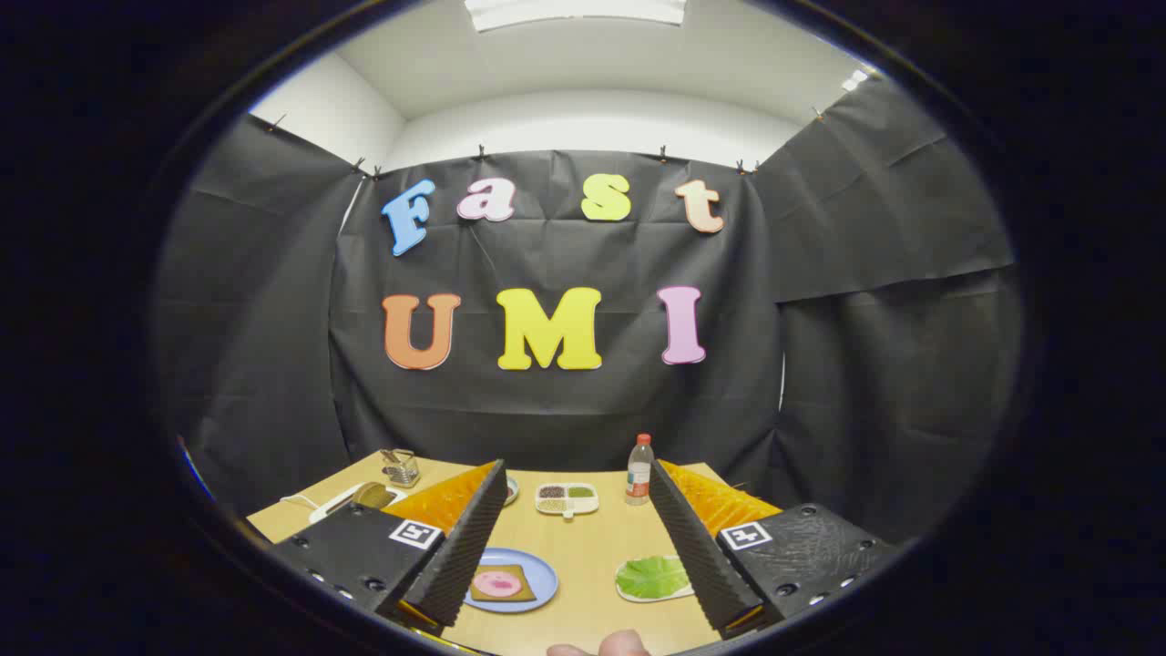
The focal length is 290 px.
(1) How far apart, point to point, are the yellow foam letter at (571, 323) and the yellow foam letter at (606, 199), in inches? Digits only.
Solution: 22.1
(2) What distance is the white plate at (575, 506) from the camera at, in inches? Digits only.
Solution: 23.7
